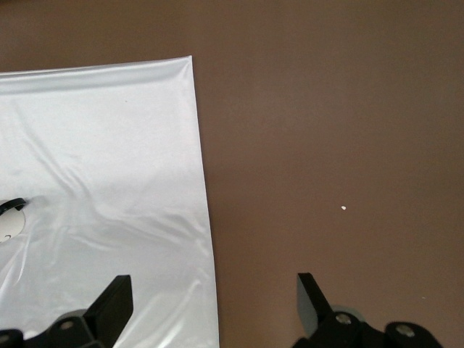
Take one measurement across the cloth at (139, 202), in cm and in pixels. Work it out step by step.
True span ≈ 39.3 cm
Edges: (29, 202), (206, 202)
Apparent span = 206 − 29 = 177 px
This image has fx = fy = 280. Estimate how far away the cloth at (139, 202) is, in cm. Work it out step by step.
Depth = focal length × true span / apparent span = 280 × 39.3 / 177 = 62.2 cm
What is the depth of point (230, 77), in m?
0.588
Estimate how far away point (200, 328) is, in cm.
65.7
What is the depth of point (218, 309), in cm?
65.3
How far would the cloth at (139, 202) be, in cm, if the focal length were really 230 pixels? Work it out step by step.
Depth = focal length × true span / apparent span = 230 × 39.3 / 177 = 51.1 cm
